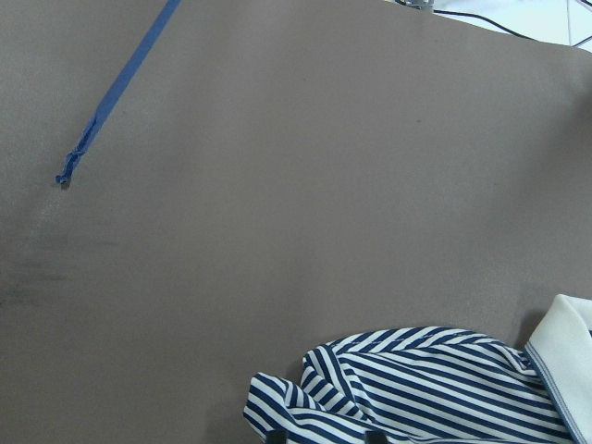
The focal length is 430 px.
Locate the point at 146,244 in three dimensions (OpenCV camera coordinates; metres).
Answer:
(-0.088, 0.012, 0.252)

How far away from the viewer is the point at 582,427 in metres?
0.225

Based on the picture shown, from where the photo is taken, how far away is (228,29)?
34.0cm

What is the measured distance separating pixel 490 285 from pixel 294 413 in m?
0.147

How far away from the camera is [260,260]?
254 millimetres

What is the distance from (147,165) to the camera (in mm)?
277

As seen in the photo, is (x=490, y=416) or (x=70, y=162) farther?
(x=70, y=162)

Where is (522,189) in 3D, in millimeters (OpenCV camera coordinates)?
(156, -24, 297)

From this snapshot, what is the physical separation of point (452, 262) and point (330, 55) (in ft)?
0.608

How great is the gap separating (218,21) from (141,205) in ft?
0.569

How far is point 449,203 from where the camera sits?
28.6 centimetres

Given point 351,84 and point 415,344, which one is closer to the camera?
point 415,344

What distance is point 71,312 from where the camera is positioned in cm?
23.0

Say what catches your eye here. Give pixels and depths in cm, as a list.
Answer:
- striped cloth (425, 388): 22.4 cm

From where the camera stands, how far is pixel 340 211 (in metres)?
0.275

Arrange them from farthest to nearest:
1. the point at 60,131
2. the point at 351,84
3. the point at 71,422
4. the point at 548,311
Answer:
the point at 351,84 > the point at 60,131 > the point at 548,311 > the point at 71,422

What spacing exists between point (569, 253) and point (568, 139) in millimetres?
99

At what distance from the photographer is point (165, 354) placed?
8.85 inches
